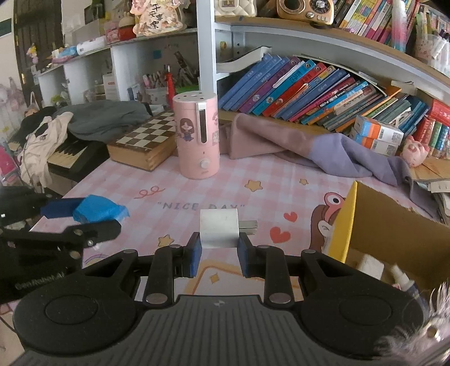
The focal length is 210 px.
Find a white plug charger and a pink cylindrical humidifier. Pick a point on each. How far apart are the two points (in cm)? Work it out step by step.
White plug charger: pixel (219, 228), depth ≈ 13.8 cm
Pink cylindrical humidifier: pixel (197, 135), depth ≈ 36.9 cm
Offset in the image plane ≈ 12.7 cm
Depth offset = 36.9 - 13.8 = 23.1 cm
Straight-line distance = √(offset in the image plane² + depth offset²) = √(12.7² + 23.1²) = 26.4 cm
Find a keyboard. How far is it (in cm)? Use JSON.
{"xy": [72, 155], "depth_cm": 51.4}
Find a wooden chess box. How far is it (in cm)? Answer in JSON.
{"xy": [143, 143], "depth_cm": 46.3}
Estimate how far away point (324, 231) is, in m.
0.32
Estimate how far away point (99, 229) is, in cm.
14.6
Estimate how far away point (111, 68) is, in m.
0.91
